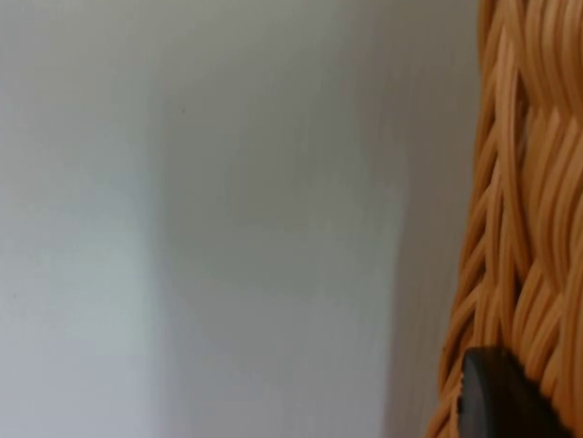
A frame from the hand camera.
### I'd like the distance from the camera to pixel (191,408). Answer in a sentence.
Pixel (191,408) sits about 7.1 inches away.

### Estimate the real-world distance between pixel (258,416) and pixel (348,321). Tell me briefly.
Looks like 1.7 inches.

### Guess how far pixel (348,321) is from the lens. Tell me briefly.
7.8 inches or so.

### distance from pixel (196,9) to pixel (243,288)? Tell me briefly.
roughly 3.1 inches

### What distance is pixel (162,184) from the camera at? Tell me briefly.
Maybe 6.2 inches.

### How far from pixel (166,282) is pixel (162,184)? Tell me briefly.
roughly 1.1 inches

### Going by depth from the camera, is pixel (258,416) the nearer one relative to pixel (196,9)?
No

